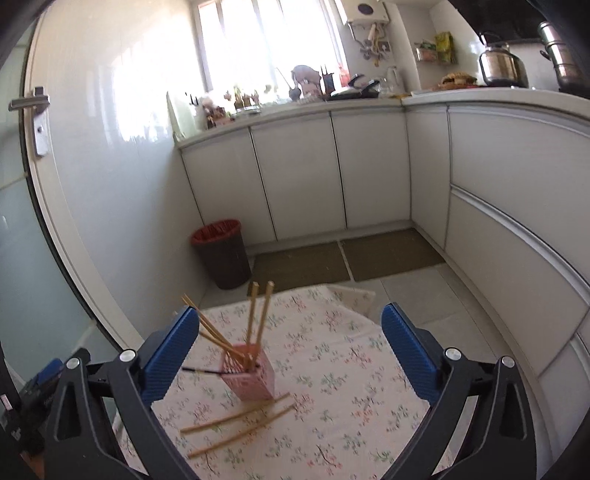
From where the picture was taken, point (x=146, y=283) is about 71.1 cm away.
The distance from the camera to point (x=280, y=342) is 48.1 cm.
As the crow flies, point (x=316, y=386) to point (x=280, y=342) is 14.1 cm.
The range from the camera to point (x=263, y=122) is 99.2 cm.
Point (x=322, y=407) lies at roughly 32.6 cm from the camera.
Seen from the camera, point (x=316, y=386) lies at a depth of 37.0 cm.
Measured point to point, point (x=409, y=143) and point (x=146, y=283) are 137.7 cm apart.
